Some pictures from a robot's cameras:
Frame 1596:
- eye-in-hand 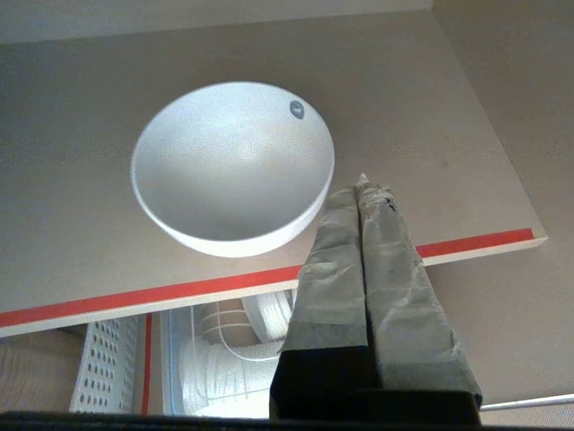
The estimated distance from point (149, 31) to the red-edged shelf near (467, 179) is 12.6 in.
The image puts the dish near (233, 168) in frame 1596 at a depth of 10.9 in.
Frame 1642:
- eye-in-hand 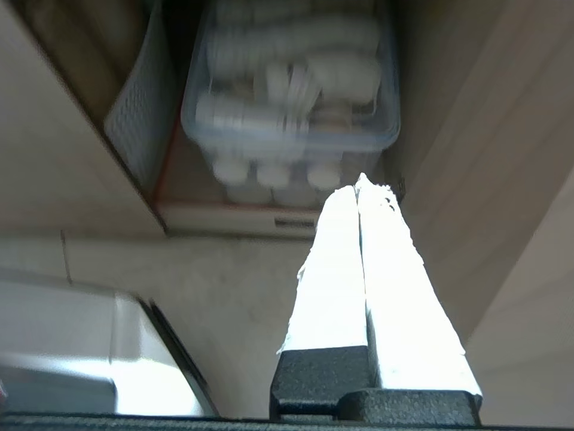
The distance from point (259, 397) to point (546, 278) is 20.7 in.
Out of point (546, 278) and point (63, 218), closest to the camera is point (546, 278).
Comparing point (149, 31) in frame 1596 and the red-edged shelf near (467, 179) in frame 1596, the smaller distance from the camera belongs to the red-edged shelf near (467, 179) in frame 1596.
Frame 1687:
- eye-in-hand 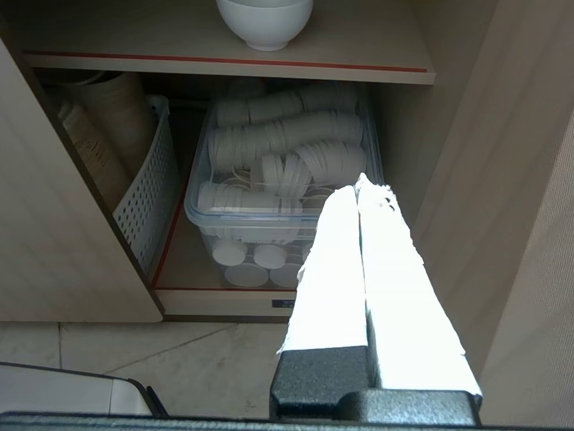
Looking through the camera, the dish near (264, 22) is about 16.9 in away.
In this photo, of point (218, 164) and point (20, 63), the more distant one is point (218, 164).
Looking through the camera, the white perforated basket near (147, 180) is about 27.8 in away.
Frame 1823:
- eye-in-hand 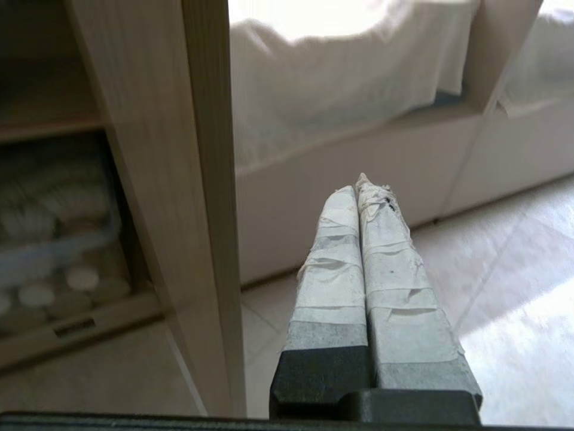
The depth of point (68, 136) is 37.6 in.
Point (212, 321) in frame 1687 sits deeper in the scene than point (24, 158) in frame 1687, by 14.3 in.
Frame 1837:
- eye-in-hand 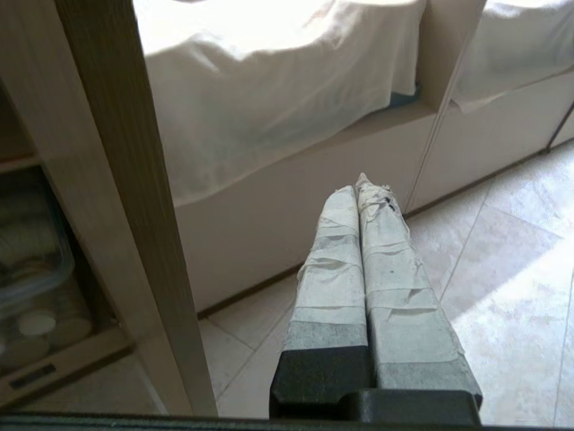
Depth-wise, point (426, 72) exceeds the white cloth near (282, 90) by 6.2 in.
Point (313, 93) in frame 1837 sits 30.3 in from the camera.
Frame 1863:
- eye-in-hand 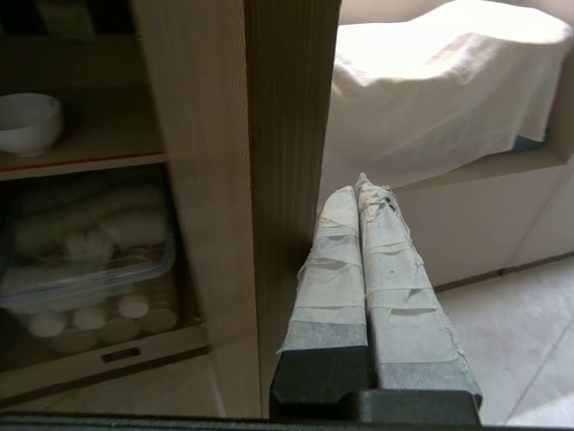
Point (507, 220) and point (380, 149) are 17.0 in apart.
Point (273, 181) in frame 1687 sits 24.8 in from the camera.
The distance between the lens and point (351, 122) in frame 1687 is 28.0 in.
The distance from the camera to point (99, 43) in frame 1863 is 30.0 in.
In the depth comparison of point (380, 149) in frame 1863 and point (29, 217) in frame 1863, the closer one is point (380, 149) in frame 1863.
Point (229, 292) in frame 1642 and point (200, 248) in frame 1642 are 4.3 in apart.
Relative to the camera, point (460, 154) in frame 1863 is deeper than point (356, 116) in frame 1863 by 4.2 in.
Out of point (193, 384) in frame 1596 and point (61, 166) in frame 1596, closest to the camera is point (61, 166) in frame 1596.
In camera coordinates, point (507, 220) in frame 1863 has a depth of 34.9 in.
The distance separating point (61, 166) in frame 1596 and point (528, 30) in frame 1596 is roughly 13.8 in.
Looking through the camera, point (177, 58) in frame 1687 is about 18.2 in away.
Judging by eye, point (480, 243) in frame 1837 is 45.4 in from the camera.
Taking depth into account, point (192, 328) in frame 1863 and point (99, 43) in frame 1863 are 23.4 in apart.
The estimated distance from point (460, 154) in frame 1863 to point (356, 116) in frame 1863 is 10.5 in.
